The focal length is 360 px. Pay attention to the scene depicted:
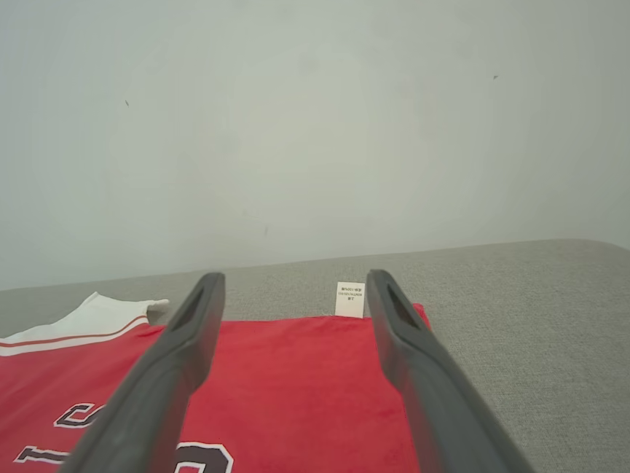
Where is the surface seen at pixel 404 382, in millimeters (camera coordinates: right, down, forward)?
(20, 33, 77)

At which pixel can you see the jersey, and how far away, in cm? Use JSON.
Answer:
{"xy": [279, 390], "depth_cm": 25.3}

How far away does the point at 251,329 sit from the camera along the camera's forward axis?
1.043 ft

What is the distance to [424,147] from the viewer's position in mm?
570

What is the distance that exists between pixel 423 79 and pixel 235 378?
0.490m

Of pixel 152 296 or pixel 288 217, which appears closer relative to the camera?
pixel 152 296

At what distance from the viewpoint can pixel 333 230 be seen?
2.047 ft

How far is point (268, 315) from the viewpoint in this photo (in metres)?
0.352

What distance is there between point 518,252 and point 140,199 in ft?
1.974

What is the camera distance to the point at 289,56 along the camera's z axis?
546mm

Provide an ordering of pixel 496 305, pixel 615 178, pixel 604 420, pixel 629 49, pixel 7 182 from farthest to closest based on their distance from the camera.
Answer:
pixel 7 182 > pixel 615 178 > pixel 629 49 > pixel 496 305 > pixel 604 420

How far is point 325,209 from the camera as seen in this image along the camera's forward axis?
613mm

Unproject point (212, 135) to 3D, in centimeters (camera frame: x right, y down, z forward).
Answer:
(-16.7, -16.3, 59.0)

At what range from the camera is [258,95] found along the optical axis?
0.566 meters

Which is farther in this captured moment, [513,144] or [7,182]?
[7,182]

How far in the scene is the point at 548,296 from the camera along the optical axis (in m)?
0.331

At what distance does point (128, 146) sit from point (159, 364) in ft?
2.064

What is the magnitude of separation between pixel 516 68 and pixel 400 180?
0.721 ft
